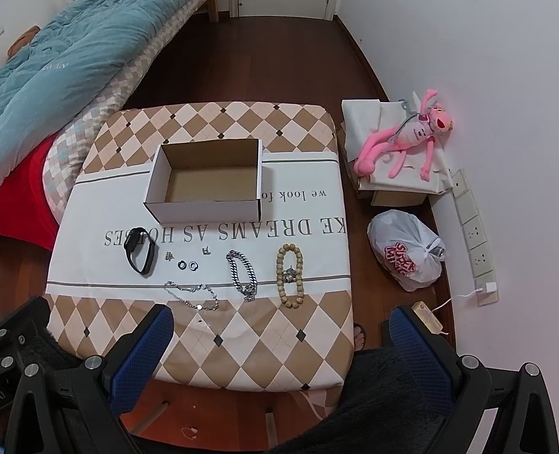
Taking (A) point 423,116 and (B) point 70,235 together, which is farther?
(A) point 423,116

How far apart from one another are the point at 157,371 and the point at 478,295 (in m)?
0.843

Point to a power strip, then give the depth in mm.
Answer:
(474, 233), 638 mm

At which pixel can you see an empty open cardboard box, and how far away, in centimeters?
(204, 183), 45.0 centimeters

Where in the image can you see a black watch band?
[140, 255]

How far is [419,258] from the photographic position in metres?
0.688

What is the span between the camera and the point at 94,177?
17.71 inches

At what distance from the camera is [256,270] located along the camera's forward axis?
1.281 feet

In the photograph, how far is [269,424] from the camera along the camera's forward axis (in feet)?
1.800

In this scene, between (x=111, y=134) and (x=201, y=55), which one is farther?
(x=201, y=55)

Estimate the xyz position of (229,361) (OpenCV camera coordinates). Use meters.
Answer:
(-0.072, 0.193, 0.331)

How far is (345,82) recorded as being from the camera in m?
1.345

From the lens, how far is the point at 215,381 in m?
0.317

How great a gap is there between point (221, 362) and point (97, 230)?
33.0 centimetres

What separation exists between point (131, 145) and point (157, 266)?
30.0 centimetres

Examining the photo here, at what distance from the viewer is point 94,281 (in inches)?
14.24

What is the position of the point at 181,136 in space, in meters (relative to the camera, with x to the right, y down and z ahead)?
(-0.210, -0.195, 0.500)

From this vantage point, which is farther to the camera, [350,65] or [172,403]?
[350,65]

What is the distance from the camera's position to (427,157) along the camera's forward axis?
30.58 inches

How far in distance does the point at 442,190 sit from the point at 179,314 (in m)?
0.893

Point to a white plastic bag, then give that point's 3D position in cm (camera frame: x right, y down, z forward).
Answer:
[407,250], at (38.4, 6.8, 70.6)

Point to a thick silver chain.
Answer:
[242,271]

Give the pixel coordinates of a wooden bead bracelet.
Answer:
[290,275]
